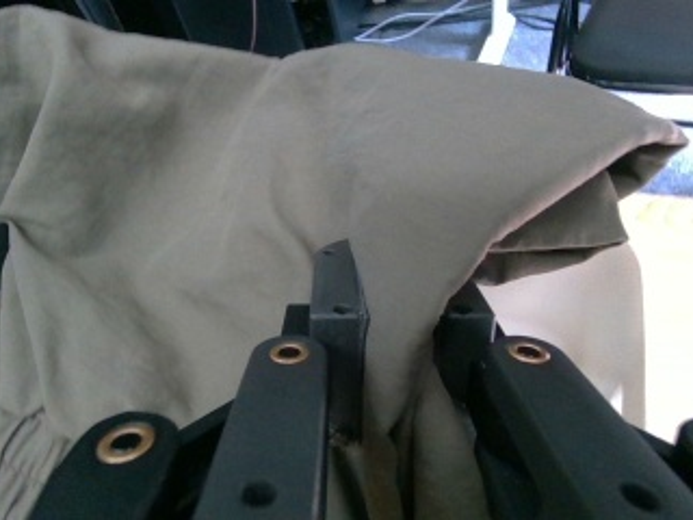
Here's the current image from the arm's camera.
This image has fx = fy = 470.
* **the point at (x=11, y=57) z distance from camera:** 6 in
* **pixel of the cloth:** (x=234, y=183)
